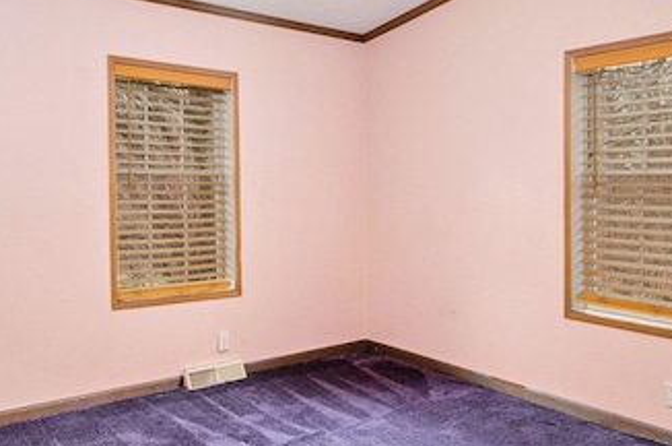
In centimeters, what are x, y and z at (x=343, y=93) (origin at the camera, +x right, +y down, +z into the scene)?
(3, -98, 450)

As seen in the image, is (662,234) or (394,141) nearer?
(662,234)

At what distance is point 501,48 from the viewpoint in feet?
12.2

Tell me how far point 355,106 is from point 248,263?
151cm

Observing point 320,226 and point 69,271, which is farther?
point 320,226

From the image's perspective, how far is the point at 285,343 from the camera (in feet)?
13.8

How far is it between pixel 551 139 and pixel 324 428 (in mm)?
2030

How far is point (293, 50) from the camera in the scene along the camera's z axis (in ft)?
13.7

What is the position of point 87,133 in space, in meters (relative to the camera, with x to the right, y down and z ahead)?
(-1.43, -0.51, 3.20)

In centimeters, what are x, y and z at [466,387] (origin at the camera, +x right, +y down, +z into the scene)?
(78, 102, 387)

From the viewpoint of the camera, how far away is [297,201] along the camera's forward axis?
13.9 feet

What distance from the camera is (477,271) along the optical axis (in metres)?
3.92

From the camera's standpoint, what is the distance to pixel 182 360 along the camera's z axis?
365cm

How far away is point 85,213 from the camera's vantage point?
321 cm

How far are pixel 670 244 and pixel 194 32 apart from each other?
2.90 metres

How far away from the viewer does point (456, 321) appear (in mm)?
4050

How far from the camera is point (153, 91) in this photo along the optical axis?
140 inches

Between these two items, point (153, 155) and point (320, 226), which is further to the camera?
point (320, 226)

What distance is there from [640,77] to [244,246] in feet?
8.07

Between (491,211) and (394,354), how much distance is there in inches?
52.6

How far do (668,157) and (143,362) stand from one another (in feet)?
9.97
